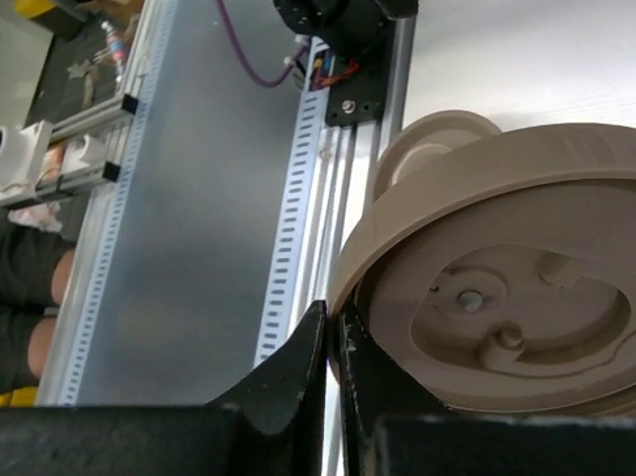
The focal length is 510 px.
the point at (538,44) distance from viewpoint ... 16.3 inches
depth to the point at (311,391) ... 3.3 inches
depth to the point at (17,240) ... 37.8 inches
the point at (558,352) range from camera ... 6.1 inches
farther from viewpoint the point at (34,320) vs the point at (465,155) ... The point at (34,320)
